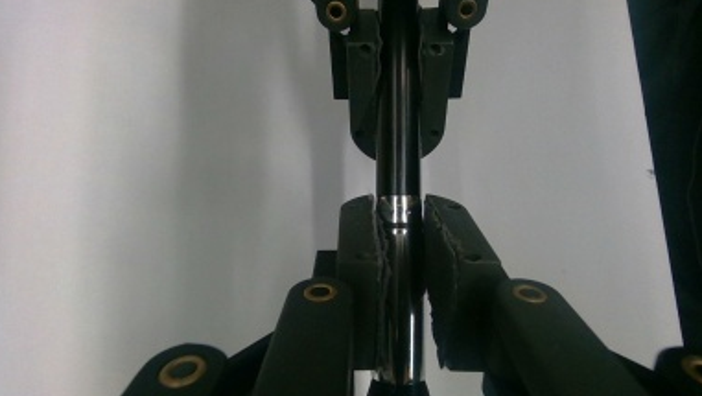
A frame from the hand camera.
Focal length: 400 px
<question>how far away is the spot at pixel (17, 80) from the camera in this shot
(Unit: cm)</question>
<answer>approx. 17.8 centimeters</answer>
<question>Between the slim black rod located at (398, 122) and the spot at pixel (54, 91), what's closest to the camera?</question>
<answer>the slim black rod located at (398, 122)</answer>
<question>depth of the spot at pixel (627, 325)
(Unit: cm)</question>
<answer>approx. 15.9 centimeters</answer>
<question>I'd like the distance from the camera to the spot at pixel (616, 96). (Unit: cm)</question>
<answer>approx. 17.2 centimeters</answer>
